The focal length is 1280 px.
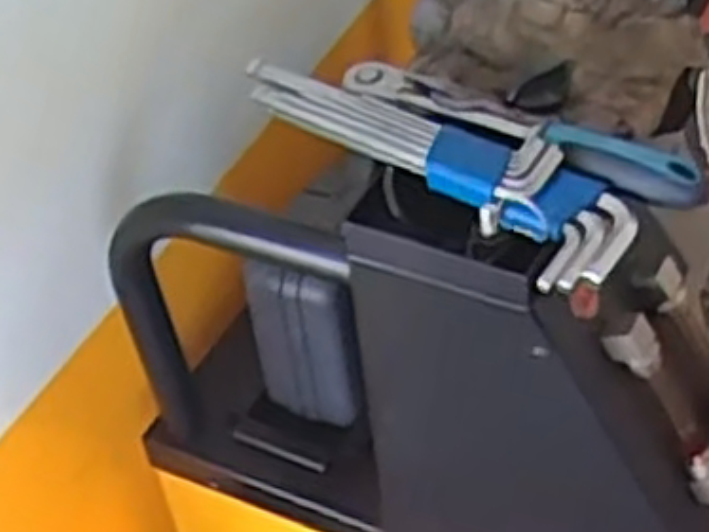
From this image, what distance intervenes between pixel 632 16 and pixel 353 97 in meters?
0.153

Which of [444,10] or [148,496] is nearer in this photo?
[444,10]

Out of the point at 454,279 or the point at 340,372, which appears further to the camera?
the point at 340,372

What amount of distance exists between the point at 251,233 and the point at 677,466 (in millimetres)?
234

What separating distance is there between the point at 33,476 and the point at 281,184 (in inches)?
8.99

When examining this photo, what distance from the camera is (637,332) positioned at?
22.70 inches

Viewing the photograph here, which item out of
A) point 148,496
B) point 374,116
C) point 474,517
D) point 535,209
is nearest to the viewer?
point 535,209

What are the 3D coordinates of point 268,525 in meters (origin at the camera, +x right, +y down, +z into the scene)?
(-0.052, 0.157, 0.792)

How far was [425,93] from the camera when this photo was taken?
60.8 centimetres

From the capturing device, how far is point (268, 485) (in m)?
0.771

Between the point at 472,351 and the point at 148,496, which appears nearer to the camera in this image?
the point at 472,351

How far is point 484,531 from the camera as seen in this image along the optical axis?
68.1 cm

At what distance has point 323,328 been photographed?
729mm

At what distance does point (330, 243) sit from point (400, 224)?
53 mm

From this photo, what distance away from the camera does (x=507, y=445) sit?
620 millimetres

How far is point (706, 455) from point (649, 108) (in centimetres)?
16.8

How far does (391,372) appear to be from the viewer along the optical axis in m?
0.636

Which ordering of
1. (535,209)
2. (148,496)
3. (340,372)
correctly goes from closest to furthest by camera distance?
(535,209)
(340,372)
(148,496)

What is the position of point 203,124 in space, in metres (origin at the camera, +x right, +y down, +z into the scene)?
(-0.099, -0.094, 0.847)

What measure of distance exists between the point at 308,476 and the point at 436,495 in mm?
103

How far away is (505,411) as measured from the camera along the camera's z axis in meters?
0.602

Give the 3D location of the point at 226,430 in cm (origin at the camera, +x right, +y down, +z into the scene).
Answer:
(-7.7, 10.0, 78.9)

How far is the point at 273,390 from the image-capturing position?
2.608 ft
